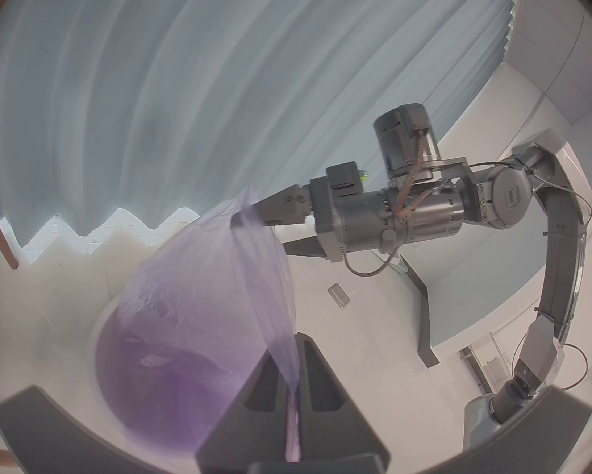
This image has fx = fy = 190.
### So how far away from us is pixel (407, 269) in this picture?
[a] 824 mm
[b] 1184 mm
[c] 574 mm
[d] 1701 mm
d

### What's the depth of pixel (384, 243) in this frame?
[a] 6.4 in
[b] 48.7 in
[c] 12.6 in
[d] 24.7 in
a

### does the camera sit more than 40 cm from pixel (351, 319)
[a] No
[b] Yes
b

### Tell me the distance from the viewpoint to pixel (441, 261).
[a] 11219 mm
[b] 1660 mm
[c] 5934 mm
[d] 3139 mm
b

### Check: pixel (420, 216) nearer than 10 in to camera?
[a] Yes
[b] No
a

